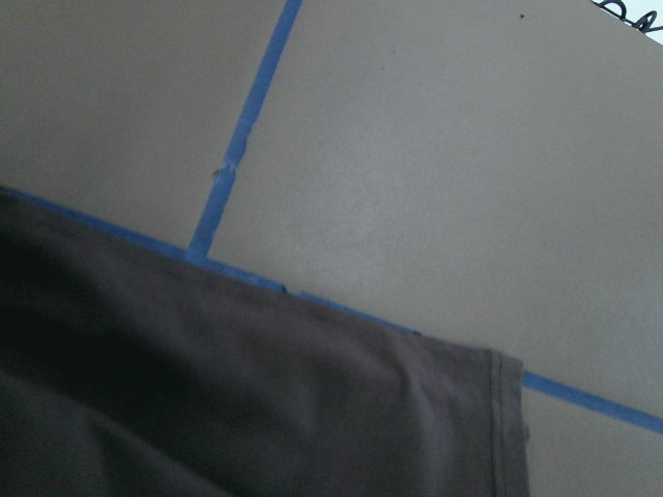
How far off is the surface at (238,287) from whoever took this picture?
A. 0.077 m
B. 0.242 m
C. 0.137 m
B. 0.242 m
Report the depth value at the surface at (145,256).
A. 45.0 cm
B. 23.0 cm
B. 23.0 cm
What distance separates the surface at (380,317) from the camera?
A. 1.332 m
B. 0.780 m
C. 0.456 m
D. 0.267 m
D. 0.267 m
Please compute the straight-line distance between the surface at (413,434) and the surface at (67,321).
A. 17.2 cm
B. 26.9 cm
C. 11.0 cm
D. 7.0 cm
A. 17.2 cm
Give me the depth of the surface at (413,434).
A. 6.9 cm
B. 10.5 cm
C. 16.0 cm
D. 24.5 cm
D. 24.5 cm
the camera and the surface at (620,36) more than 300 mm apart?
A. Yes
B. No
A. Yes
